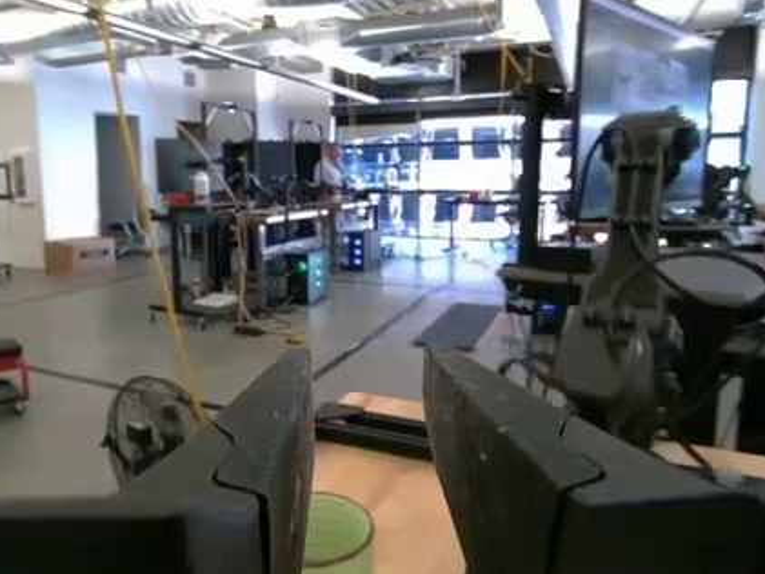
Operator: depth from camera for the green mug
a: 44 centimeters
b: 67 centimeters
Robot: a
